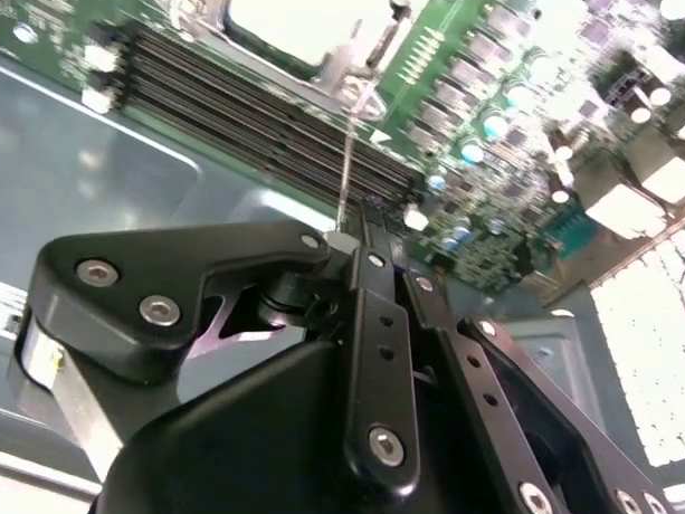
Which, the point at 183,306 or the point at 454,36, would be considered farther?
the point at 454,36

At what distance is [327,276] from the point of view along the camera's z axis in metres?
0.11

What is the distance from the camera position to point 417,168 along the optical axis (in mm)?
205

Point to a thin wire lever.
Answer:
(349, 148)

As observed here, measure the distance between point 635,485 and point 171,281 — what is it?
0.304ft

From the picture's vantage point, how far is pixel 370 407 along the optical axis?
6.7cm

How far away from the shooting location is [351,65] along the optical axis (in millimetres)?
172

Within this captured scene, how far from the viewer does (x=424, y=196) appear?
197mm

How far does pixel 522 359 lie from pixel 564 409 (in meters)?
0.02

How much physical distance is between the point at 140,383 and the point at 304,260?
47 mm

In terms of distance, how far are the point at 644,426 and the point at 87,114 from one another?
0.26 m

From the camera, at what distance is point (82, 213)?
0.555 feet

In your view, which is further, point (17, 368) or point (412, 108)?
point (412, 108)

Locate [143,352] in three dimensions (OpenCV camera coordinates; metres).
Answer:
(-0.029, 0.014, 0.065)

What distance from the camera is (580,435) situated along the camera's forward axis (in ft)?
0.29

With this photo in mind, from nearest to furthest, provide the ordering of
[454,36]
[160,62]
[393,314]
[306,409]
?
[306,409] → [393,314] → [454,36] → [160,62]

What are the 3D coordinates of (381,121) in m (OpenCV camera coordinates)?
(0.017, -0.059, 0.192)

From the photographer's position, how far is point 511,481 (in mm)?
65
